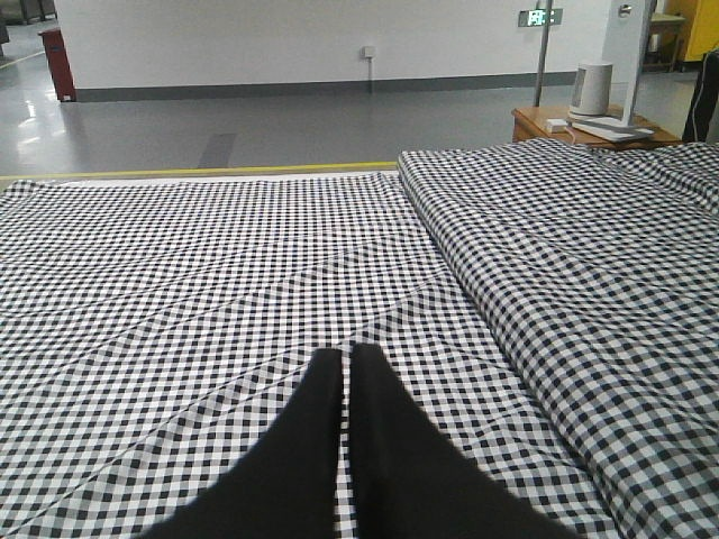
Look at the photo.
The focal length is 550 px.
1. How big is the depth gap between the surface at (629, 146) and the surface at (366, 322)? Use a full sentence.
The distance from the camera to the surface at (629, 146) exceeds that to the surface at (366, 322) by 82 centimeters.
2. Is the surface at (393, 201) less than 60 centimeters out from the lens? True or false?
False.
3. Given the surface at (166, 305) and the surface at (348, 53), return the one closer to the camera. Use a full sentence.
Of the surface at (166, 305) and the surface at (348, 53), the camera is closer to the surface at (166, 305).
